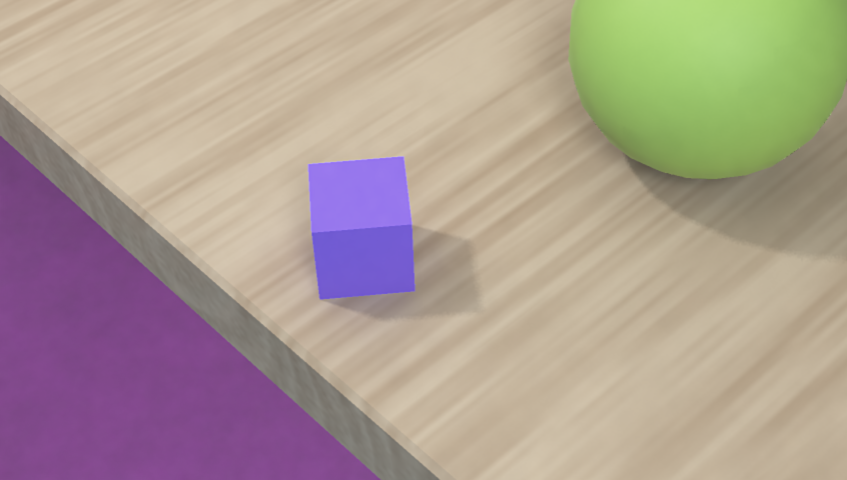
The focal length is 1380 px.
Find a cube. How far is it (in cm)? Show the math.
Position in the image: (362, 227)
Edge pixels: (356, 160), (367, 295)
Apparent size = √((367 - 356)² + (295 - 160)²) = 135 px
Real size ≈ 3.8 cm
Depth = focal length · real size / apparent size = 1380 · 3.8 / 135 = 38.8 cm
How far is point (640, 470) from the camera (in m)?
0.341
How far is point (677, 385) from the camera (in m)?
0.359
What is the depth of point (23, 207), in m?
1.618
